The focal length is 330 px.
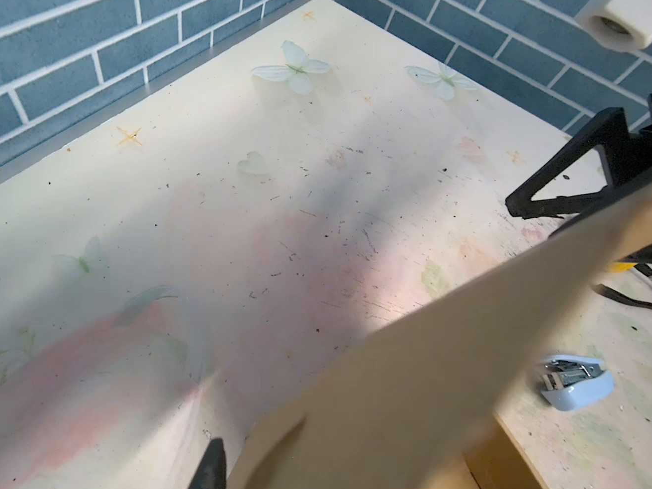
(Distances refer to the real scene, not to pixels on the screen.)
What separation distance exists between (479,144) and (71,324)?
52.0cm

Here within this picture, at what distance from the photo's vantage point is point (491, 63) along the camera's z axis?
2.091 ft

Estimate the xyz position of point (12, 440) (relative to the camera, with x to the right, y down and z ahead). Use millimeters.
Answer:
(-207, 121, 178)

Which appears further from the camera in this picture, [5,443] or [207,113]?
[207,113]

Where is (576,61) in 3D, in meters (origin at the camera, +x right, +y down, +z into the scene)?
(0.354, -0.250, 0.594)

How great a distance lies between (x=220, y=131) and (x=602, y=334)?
0.442 metres

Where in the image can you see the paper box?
(437, 370)

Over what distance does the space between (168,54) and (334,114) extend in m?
0.228

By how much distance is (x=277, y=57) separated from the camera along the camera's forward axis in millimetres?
477

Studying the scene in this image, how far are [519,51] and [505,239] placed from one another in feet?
1.147

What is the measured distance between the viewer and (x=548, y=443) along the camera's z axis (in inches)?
12.36

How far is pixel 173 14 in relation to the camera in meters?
0.383

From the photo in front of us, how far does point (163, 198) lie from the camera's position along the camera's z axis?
0.306 meters

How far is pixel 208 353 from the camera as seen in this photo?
0.820ft

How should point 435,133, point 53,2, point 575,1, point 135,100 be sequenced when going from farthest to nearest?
point 575,1, point 435,133, point 135,100, point 53,2

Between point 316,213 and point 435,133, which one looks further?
point 435,133

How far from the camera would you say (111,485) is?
188mm

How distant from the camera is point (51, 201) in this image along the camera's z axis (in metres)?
0.265
